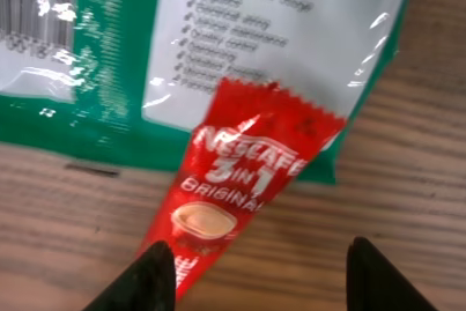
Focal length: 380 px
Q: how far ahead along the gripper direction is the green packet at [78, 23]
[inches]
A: 1.0in or so.
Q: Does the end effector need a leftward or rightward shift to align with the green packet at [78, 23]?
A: It's left for the green packet at [78, 23].
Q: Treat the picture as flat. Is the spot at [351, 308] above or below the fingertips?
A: In the picture, the spot at [351, 308] is below the fingertips.
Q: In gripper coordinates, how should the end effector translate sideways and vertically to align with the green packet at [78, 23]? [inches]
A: You'd move 1.8in to the left and 2.1in up.
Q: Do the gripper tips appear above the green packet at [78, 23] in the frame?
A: No.
